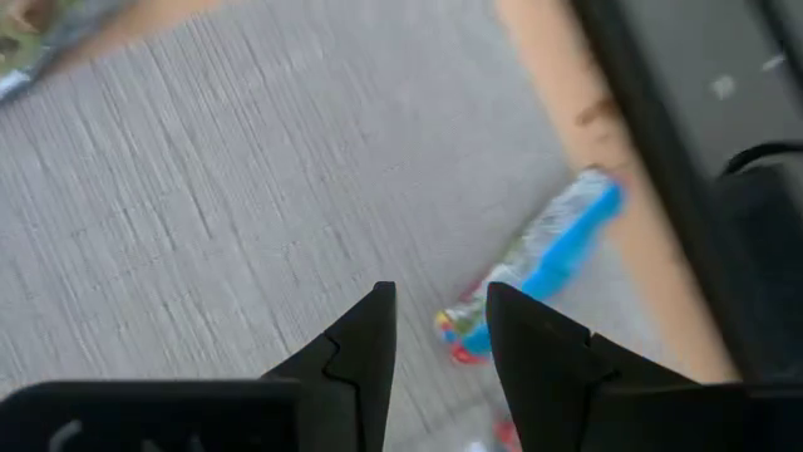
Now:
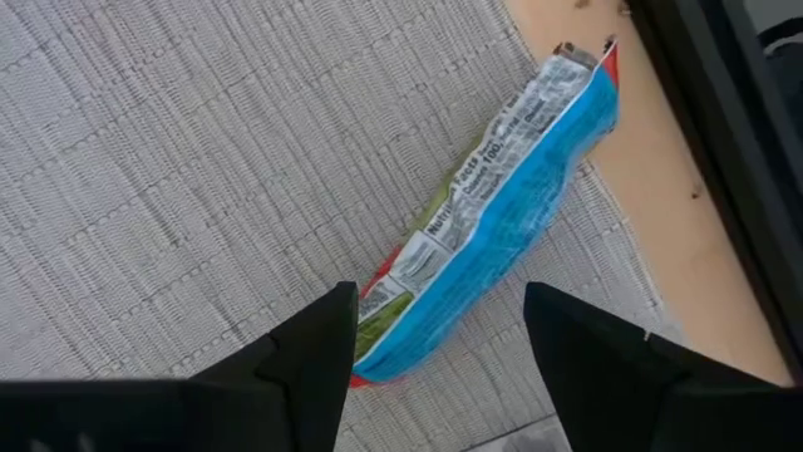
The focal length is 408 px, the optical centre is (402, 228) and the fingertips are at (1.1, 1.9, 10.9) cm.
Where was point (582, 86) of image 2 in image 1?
[605, 188]
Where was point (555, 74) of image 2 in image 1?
[588, 180]
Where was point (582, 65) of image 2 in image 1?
[605, 176]
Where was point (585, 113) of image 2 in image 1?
[606, 204]
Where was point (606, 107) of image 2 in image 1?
[621, 203]
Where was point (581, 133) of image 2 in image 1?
[603, 215]
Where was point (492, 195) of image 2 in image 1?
[549, 244]
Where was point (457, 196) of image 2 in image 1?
[526, 244]
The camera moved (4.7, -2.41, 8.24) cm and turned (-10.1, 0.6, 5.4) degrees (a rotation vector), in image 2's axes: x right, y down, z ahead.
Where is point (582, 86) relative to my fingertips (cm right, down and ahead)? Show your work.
In image 1: (605, 188)
Lens distortion: small, but the shift is too small to rely on once the turn is undone
Estimated depth ≈ 11.2 cm
Right of the camera = (x - centre x) × depth / focal length = (582 - 402) × 11.2 / 408 = 4.9 cm
Down from the camera = (y - centre y) × depth / focal length = (86 - 228) × 11.2 / 408 = -3.9 cm
From the fingertips = (right, down, depth) - fingertips = (4.9, -3.9, 11.2) - (1.1, 1.9, 10.9) = (3.8, -5.8, 0.3) cm
Between the fingers? no
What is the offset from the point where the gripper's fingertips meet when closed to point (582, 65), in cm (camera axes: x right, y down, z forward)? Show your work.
In image 1: (605, 176)
Lens distortion: small, but the shift is too small to rely on once the turn is undone
Estimated depth ≈ 11.4 cm
Right of the camera = (x - centre x) × depth / focal length = (582 - 402) × 11.4 / 408 = 5.0 cm
Down from the camera = (y - centre y) × depth / focal length = (65 - 228) × 11.4 / 408 = -4.6 cm
From the fingertips = (right, down, depth) - fingertips = (5.0, -4.6, 11.4) - (1.1, 1.9, 10.9) = (3.9, -6.5, 0.5) cm
Between the fingers? no
